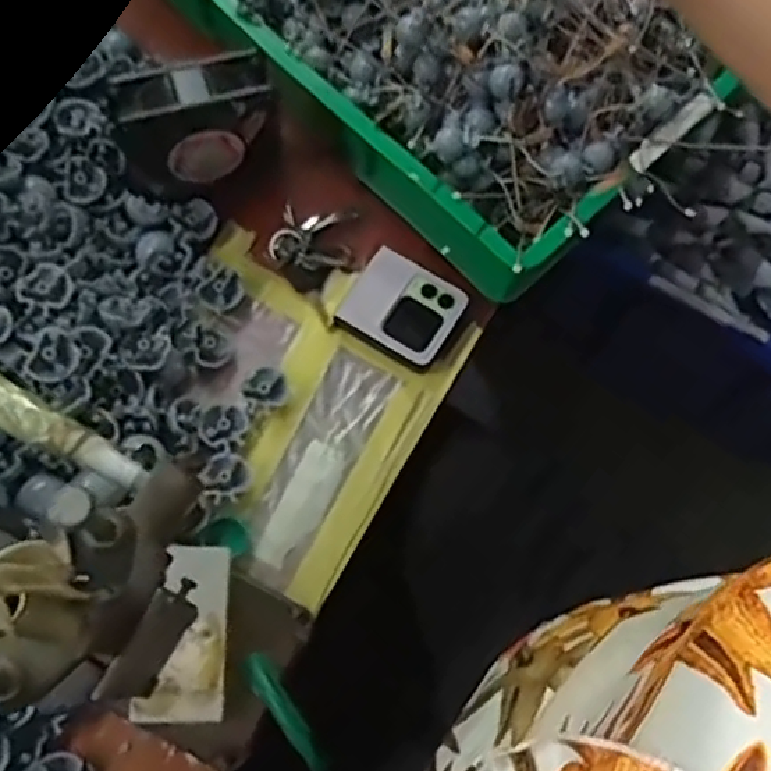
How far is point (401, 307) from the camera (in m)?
0.637
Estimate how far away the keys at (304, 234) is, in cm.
66.6
